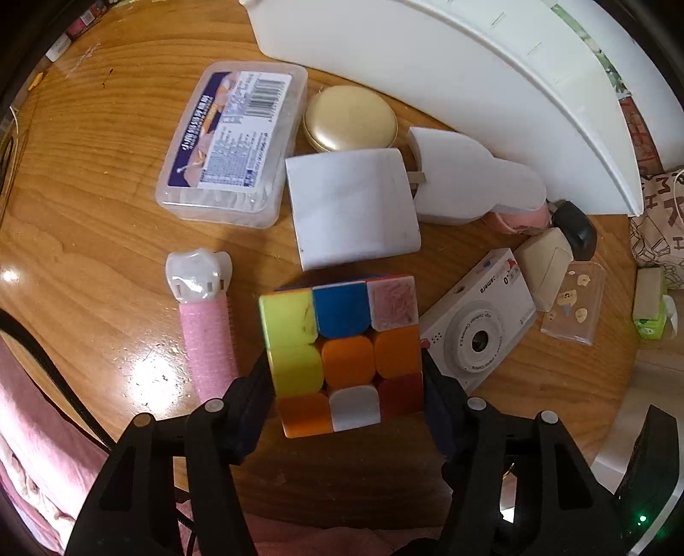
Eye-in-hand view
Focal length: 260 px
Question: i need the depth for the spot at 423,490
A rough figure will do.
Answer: approx. 16 centimeters

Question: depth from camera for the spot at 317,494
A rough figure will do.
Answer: approx. 14 centimeters

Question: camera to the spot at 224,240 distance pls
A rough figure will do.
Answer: approx. 13 centimeters

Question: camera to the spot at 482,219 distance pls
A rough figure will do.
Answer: approx. 15 centimeters

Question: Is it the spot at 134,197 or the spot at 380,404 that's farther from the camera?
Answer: the spot at 134,197

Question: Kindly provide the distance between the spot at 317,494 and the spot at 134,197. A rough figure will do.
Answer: approx. 23 centimeters

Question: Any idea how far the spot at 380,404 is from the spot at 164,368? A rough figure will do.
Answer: approx. 13 centimeters

